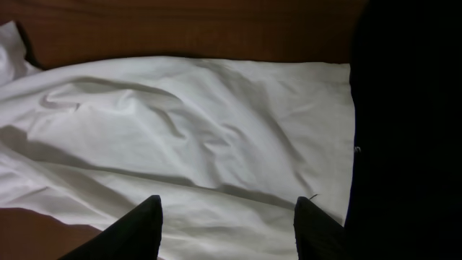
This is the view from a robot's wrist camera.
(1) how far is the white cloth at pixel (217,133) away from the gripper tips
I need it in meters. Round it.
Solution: 0.19 meters.
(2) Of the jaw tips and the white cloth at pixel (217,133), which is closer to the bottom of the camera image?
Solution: The jaw tips.
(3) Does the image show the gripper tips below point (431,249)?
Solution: No.
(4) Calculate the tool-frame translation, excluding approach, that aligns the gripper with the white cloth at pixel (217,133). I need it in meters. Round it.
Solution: Left: 0.01 meters; down: 0.05 meters.
